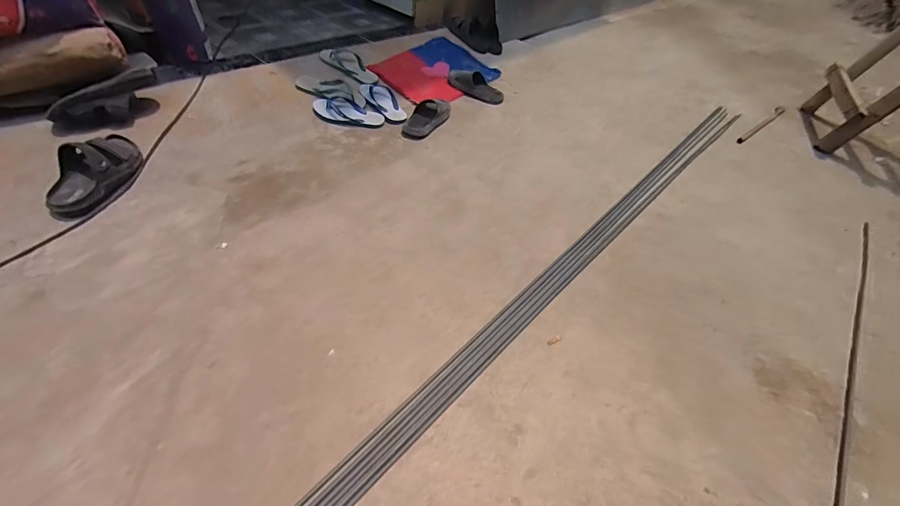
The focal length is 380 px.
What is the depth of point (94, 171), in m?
0.929
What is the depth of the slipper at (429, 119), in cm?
139.8
